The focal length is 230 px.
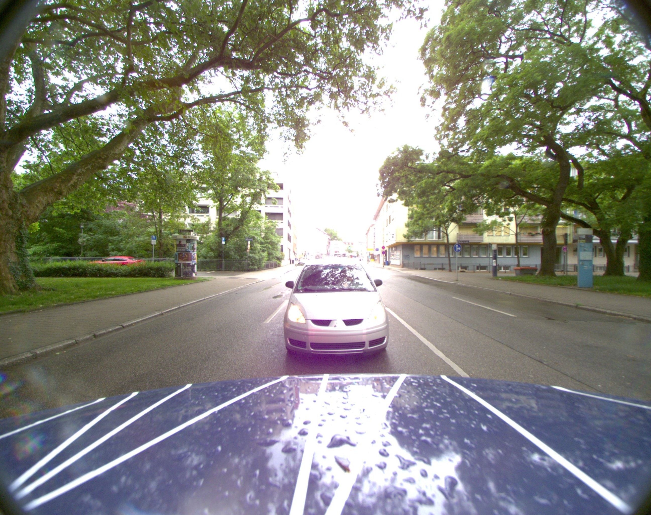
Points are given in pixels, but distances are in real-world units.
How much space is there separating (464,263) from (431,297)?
30065 mm

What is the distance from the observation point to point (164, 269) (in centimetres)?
1654

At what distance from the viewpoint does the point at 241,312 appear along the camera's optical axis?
7.29 metres

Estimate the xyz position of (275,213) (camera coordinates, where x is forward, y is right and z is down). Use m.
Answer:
(46.54, -10.35, -9.43)

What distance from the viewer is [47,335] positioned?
193 inches

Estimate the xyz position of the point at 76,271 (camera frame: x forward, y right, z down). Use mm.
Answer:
(16001, -17541, 786)

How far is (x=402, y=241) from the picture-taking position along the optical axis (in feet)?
110

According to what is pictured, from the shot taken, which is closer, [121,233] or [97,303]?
[97,303]

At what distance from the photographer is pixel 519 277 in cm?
1481

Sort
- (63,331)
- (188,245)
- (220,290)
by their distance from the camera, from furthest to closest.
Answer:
(188,245), (220,290), (63,331)

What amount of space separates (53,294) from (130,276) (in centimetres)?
959

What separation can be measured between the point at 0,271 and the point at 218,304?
5991mm

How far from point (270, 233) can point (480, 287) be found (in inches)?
1048

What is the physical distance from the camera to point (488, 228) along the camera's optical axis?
1126 inches

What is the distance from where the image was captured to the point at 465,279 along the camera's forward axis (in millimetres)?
17944

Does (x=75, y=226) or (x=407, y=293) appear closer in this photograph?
(x=407, y=293)

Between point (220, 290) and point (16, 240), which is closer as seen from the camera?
point (16, 240)

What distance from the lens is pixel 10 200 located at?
279 inches

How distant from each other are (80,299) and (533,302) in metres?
16.3

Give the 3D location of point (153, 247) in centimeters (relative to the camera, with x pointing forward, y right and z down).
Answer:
(2676, -2024, -144)

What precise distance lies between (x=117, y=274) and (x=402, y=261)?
105ft

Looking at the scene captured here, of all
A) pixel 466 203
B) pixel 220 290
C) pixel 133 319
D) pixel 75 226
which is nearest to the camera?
pixel 133 319

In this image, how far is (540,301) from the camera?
8902 millimetres
